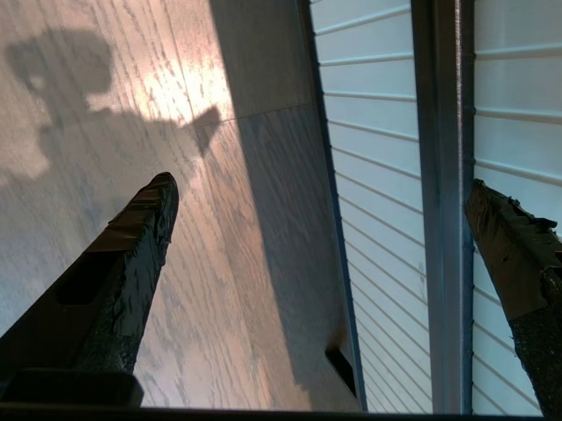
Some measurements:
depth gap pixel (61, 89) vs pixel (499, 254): 0.234 m
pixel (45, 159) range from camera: 0.352 m
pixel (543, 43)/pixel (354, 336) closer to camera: pixel (543, 43)
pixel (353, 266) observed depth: 0.332 m
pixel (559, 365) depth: 0.078 m
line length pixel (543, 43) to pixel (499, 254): 0.069 m
